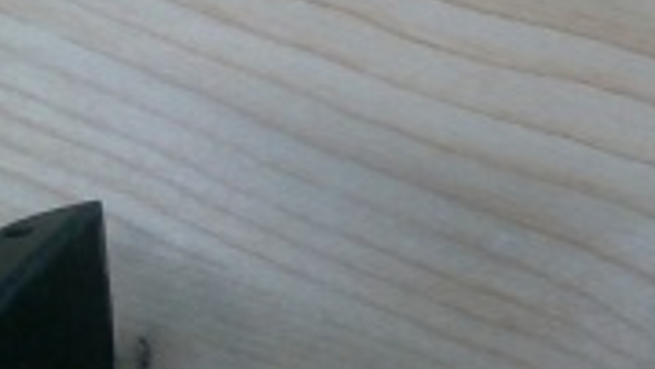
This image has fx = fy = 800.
What's the distance from my viewpoint to the spot at pixel (645, 228)?
11.0 cm.
How far into the scene is the spot at pixel (477, 85), counting from the camera?
12.4 cm.
Please tell me the depth of the spot at pixel (514, 49) as seen from the camera.
12.7 cm.
how far behind the spot at pixel (27, 231), depth-wise, is the spot at pixel (437, 85)?
4.0 cm.
Compute the norm of the vector from the spot at pixel (356, 323) to the spot at pixel (514, 49).
5.2 cm.
Determine whether the spot at pixel (356, 323) is located at a distance greater than 4 cm from the camera. Answer yes or no.
Yes.
